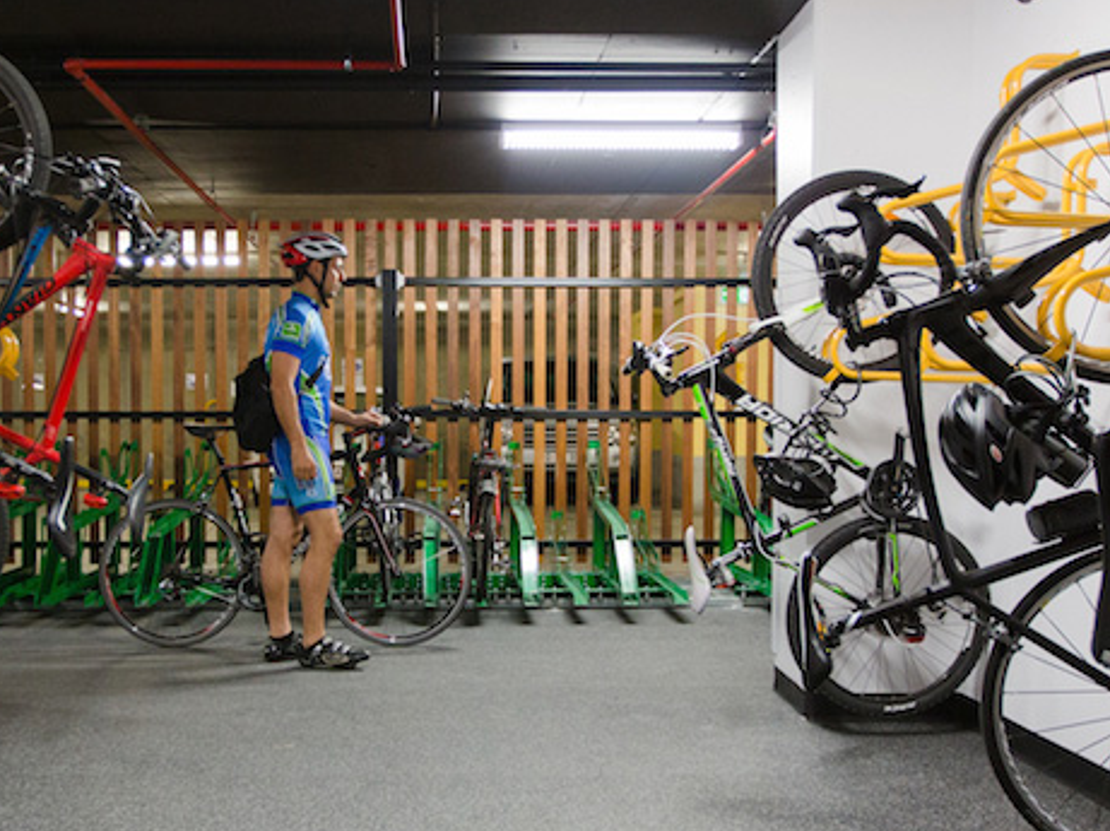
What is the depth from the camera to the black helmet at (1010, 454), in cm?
194.6
